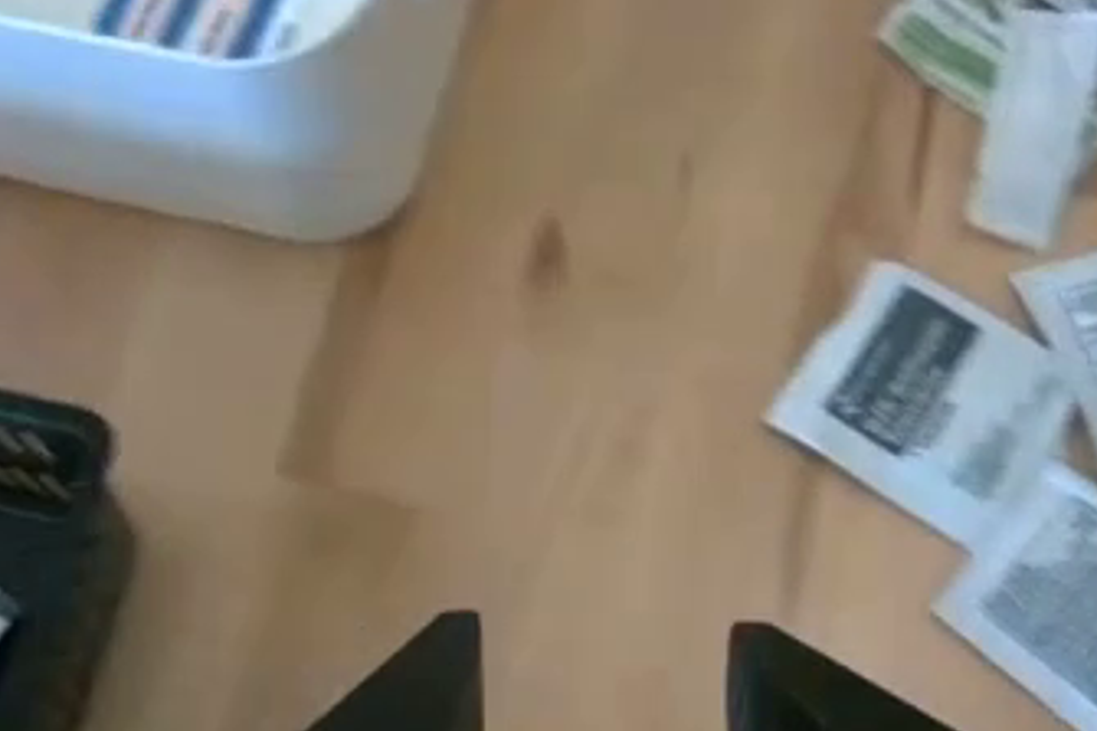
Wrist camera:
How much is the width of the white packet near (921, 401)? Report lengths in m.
0.055 meters, roughly.
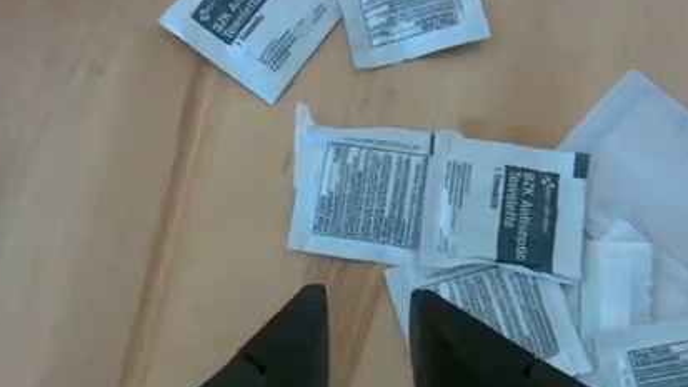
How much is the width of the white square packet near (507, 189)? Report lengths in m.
0.055 meters, roughly.
